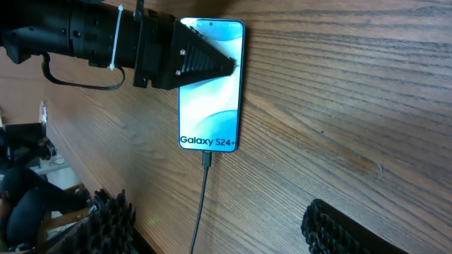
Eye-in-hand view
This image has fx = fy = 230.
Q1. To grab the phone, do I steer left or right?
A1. Left, that's it.

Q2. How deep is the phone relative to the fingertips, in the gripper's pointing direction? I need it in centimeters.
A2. Around 19.8 centimeters forward.

